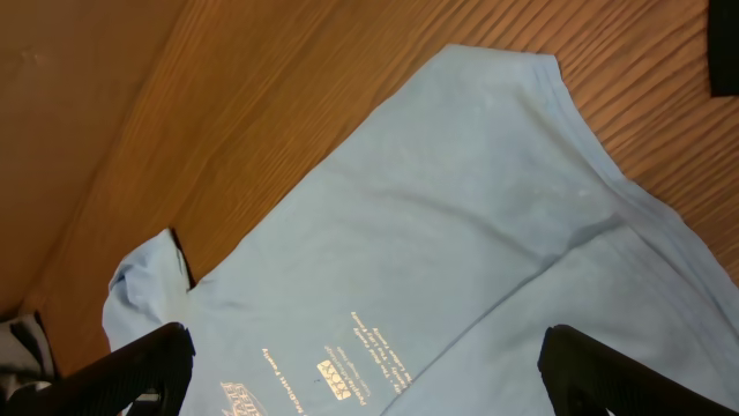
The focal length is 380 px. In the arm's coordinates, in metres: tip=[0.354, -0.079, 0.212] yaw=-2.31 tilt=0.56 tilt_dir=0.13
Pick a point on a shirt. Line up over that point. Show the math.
Shirt: at (463, 231)
Where the gripper would land: (487, 232)
Error right in the image: about -0.018 m
Error up in the image: about -0.001 m
Image right, in the arm's axes = (cos(yaw), sin(yaw)) = (cos(-2.31), sin(-2.31)) = (-0.674, -0.739)
Image up, in the arm's axes = (-sin(yaw), cos(yaw)) = (0.739, -0.674)
Move = error right * image right + error up * image up = -0.018 * (-0.674, -0.739) + (-0.001) * (0.739, -0.674) = (0.011, 0.014) m
New position = tip + move = (0.354, -0.079) + (0.011, 0.014) = (0.365, -0.065) m
Length of the move = sqrt(0.011^2 + 0.014^2) = 0.018 m
Lined up before moving (within 0.02 m)? 0.018 < 0.02, so yes
